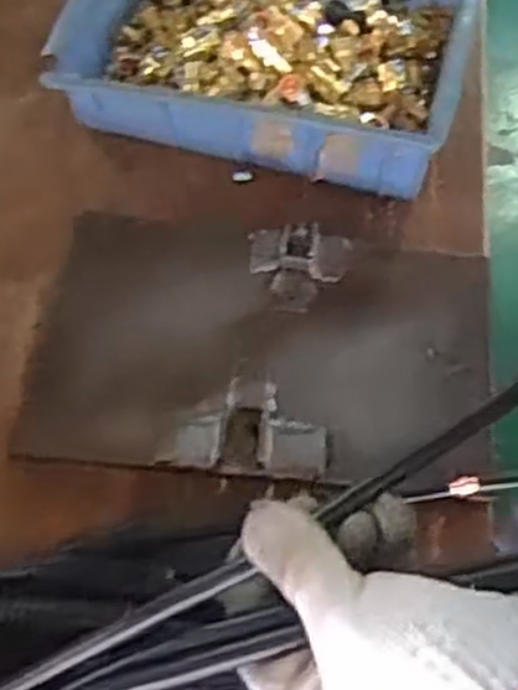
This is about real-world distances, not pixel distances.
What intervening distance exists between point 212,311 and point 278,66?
7.37 inches

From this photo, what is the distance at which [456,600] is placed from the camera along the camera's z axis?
1.183 feet

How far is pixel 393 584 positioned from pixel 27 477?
297mm

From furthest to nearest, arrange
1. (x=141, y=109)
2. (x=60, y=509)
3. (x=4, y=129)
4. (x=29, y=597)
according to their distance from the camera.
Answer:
(x=4, y=129) → (x=141, y=109) → (x=60, y=509) → (x=29, y=597)

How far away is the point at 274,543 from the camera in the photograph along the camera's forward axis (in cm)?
39.1

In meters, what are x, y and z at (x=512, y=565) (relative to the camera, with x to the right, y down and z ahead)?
(0.101, 0.086, 0.380)

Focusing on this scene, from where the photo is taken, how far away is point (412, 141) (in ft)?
1.963

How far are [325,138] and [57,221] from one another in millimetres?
213

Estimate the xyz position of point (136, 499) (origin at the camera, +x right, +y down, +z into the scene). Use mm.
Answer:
(-74, 91, 573)

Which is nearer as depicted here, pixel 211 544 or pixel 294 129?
pixel 211 544

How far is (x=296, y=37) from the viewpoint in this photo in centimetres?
63.9

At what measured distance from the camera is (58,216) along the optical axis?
2.229 ft

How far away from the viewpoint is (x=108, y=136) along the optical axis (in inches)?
27.91

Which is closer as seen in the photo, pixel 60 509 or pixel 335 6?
pixel 60 509

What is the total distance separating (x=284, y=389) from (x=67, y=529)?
155 millimetres

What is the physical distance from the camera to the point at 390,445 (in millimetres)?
578

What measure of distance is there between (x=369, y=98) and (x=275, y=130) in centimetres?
7.3

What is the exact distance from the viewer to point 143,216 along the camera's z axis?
2.230 ft

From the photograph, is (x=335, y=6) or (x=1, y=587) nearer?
(x=1, y=587)

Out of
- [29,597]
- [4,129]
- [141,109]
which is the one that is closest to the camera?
[29,597]

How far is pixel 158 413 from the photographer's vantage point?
58.7cm

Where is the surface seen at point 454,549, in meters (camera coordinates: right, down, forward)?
(0.116, 0.118, 0.561)

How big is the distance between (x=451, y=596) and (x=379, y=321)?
0.273 metres
